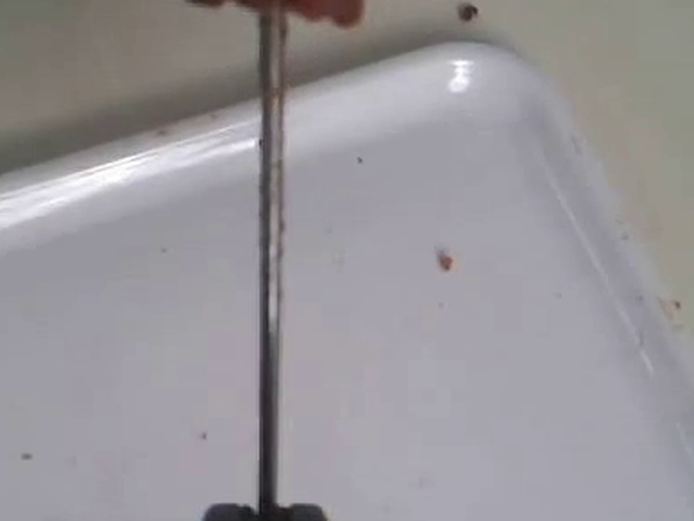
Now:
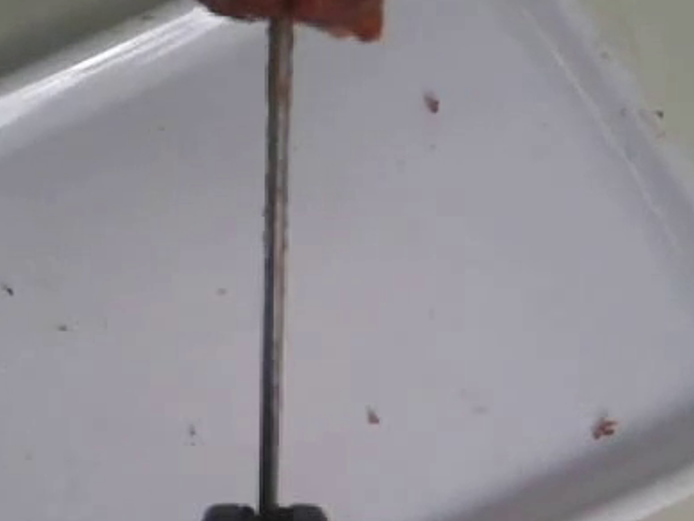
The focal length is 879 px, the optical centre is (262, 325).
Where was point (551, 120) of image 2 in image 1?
[564, 294]
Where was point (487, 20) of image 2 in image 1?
[506, 180]
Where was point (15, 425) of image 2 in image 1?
out of view
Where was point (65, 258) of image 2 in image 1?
[39, 379]
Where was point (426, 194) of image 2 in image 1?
[430, 356]
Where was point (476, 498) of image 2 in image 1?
out of view
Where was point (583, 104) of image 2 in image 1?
[597, 282]
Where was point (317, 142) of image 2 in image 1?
[321, 286]
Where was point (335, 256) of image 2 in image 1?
[329, 412]
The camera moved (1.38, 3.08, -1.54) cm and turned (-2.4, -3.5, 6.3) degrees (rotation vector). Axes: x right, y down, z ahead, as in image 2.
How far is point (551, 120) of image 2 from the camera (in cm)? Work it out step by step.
Match in image 1: (564, 294)
Lens distortion: small
With the camera's turn undone = (564, 294) rotated by (2.4, 3.5, -6.3) degrees = (619, 219)
Disparity in y = 219 − 120 = 99 px
Pixels from centre = 219 − 325 = -106 px
Depth = (focal length × move down − pixels from centre × move ahead) ÷ disparity = (879 × 3.08 − (-106) × (-1.54)) ÷ 99 = (2707.32 − 163.24) ÷ 99 = 2544.08 ÷ 99 = 25.7 cm
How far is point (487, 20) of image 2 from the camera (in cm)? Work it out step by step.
Match in image 1: (506, 180)
Lens distortion: small
With the camera's turn undone = (506, 180) rotated by (2.4, 3.5, -6.3) degrees = (547, 109)
Disparity in y = 109 − 20 = 89 px
Pixels from centre = 109 − 325 = -216 px
Depth = (focal length × move down − pixels from centre × move ahead) ÷ disparity = (879 × 3.08 − (-216) × (-1.54)) ÷ 89 = (2707.32 − 332.64) ÷ 89 = 2374.68 ÷ 89 = 26.7 cm
